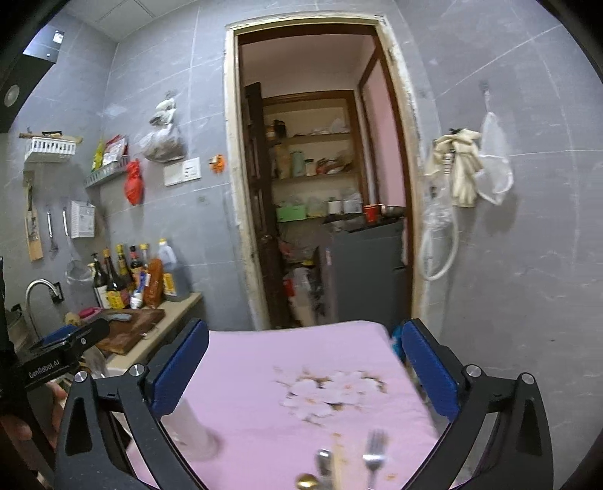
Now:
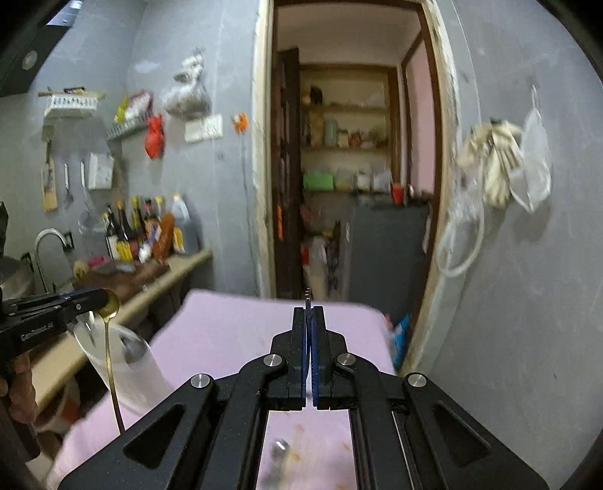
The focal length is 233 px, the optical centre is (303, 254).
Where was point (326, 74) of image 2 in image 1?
[287, 106]
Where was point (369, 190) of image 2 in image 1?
[341, 214]
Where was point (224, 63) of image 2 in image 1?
[196, 105]
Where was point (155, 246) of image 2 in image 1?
[146, 293]
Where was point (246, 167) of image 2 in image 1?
[228, 207]
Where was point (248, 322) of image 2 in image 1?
[258, 353]
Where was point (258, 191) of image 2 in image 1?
[242, 229]
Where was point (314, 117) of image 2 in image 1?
[280, 150]
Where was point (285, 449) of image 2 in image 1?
[329, 455]
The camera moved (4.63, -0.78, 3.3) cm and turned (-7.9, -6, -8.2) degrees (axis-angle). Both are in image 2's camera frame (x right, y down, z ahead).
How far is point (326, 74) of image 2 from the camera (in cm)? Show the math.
In image 1: (287, 106)
Lens distortion: too large to triangulate
Estimated depth ≈ 165.6 cm
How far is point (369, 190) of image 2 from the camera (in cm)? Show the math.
In image 1: (341, 214)
Lens distortion: small
Corrected for the turn = (341, 214) rotated by (7.9, 6, 8.2) degrees = (376, 187)
Disparity in x = 376 - 369 = 7 px, too small to triangulate
Estimated depth ≈ 189.7 cm
